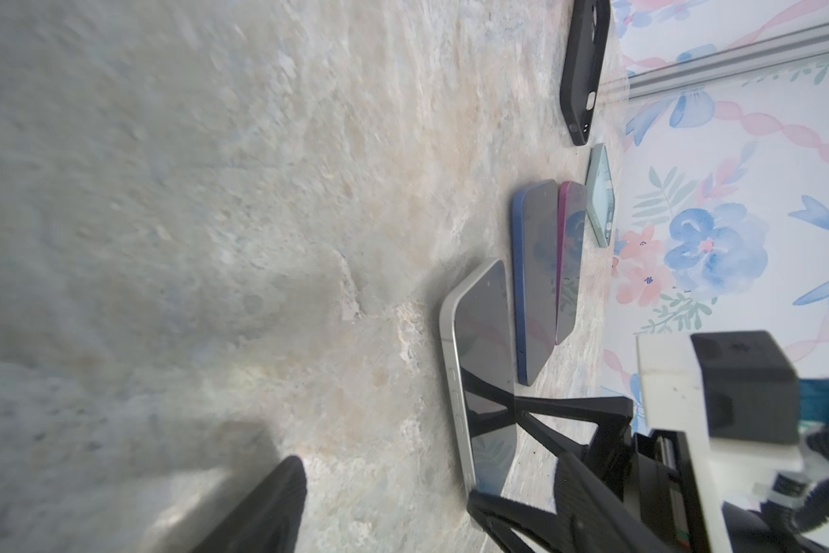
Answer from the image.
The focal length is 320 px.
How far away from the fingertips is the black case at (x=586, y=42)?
35.7 cm
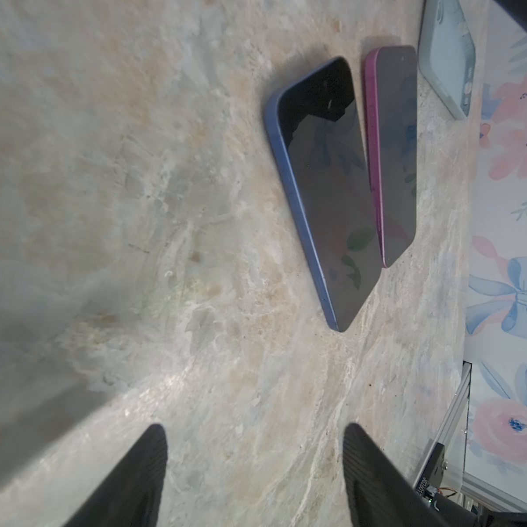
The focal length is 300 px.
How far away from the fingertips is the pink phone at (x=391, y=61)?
23.2 cm
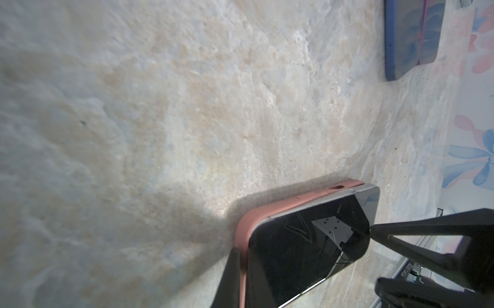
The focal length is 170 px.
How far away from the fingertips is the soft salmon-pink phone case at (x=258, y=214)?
2.3 cm
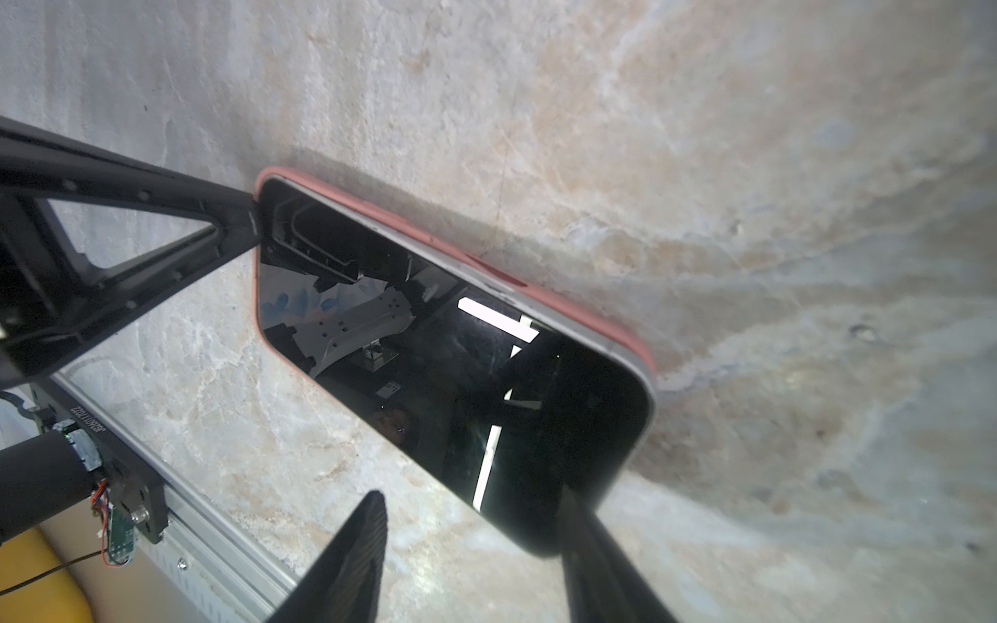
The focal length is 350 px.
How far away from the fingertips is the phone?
3.4 cm
